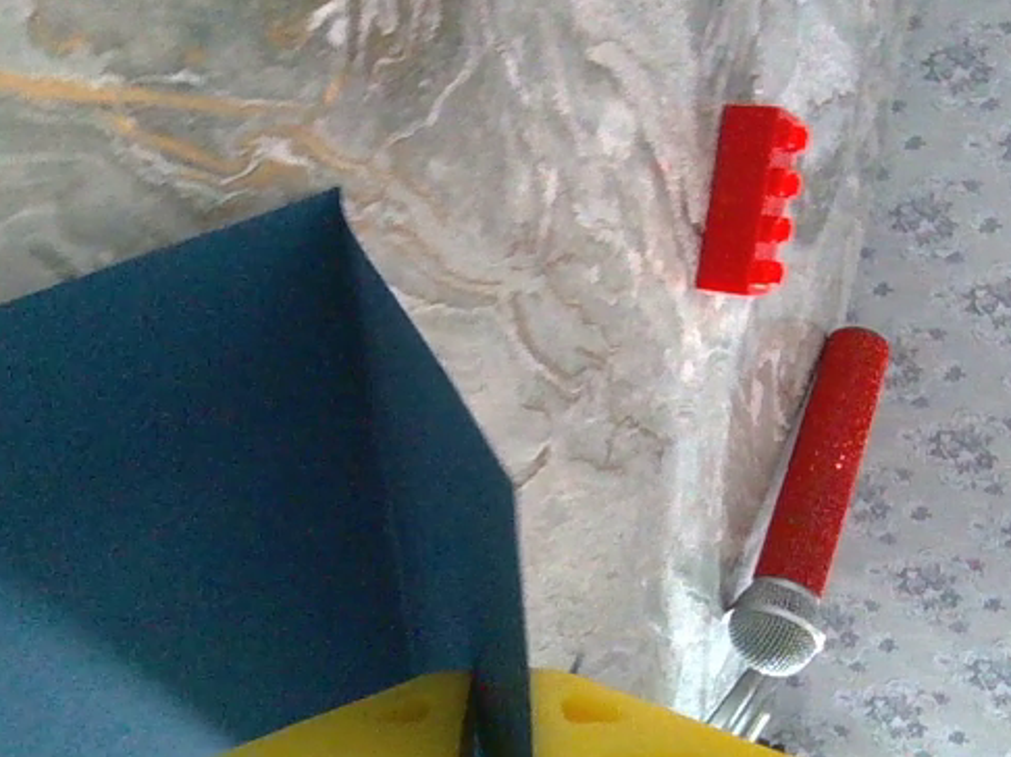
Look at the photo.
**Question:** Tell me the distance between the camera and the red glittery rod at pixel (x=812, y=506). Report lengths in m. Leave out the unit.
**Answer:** 0.482

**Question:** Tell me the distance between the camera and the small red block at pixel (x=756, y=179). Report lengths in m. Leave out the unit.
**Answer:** 0.277

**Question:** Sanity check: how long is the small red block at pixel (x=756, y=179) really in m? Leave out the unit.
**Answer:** 0.063

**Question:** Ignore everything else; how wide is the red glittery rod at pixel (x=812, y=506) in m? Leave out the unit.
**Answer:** 0.038

